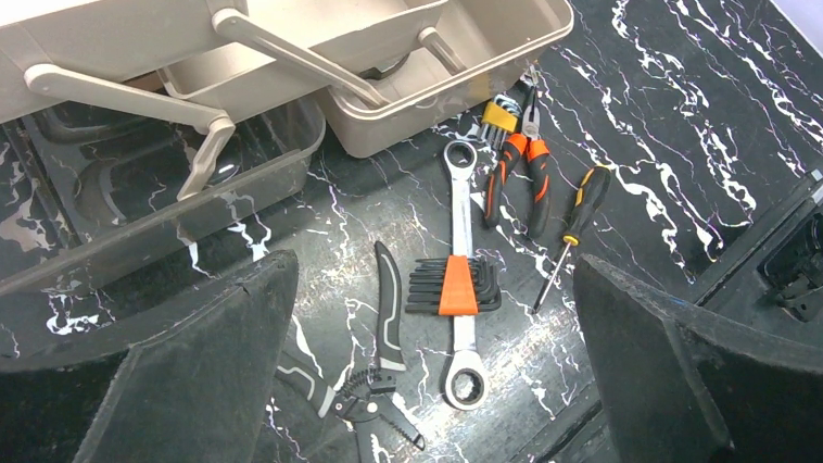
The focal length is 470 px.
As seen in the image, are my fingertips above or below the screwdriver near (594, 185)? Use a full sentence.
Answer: In the image, the fingertips are below the screwdriver near (594, 185).
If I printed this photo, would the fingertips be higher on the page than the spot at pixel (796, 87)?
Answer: No.
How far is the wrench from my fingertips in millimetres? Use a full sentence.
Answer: The distance from the fingertips to the wrench is 248 mm.
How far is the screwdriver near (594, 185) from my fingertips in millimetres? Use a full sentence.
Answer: The distance from the fingertips to the screwdriver is 327 mm.
